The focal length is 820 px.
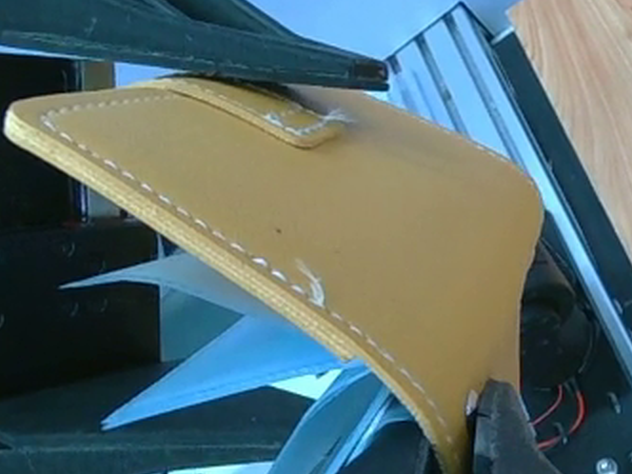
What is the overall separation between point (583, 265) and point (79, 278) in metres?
0.388

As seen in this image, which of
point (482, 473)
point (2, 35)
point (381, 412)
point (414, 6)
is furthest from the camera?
point (414, 6)

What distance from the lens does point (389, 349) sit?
0.119 metres

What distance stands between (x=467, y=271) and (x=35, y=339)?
115mm

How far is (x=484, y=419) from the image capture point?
0.116 m

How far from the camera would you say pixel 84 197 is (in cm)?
22.8

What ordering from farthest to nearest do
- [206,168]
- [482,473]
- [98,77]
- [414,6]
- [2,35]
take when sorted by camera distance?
[414,6]
[98,77]
[2,35]
[206,168]
[482,473]

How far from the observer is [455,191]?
0.550ft

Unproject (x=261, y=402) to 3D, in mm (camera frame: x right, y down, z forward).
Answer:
(-11, 36, 184)

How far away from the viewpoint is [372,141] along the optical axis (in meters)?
0.171

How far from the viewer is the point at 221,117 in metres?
0.159

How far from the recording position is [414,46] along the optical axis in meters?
0.703

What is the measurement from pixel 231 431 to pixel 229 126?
0.064 meters

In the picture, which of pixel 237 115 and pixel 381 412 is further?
pixel 237 115

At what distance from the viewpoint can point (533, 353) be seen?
42.4 cm

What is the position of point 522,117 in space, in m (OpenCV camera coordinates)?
(0.157, -0.092, 0.611)

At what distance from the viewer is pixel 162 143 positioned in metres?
0.147

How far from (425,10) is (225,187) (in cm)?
58.3

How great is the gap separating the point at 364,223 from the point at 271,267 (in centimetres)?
2.3

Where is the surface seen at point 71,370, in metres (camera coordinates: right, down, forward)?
(-0.059, 0.034, 0.219)

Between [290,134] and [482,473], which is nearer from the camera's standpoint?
[482,473]

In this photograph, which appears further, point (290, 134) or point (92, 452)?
point (92, 452)

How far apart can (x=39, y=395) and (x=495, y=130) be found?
0.467 m
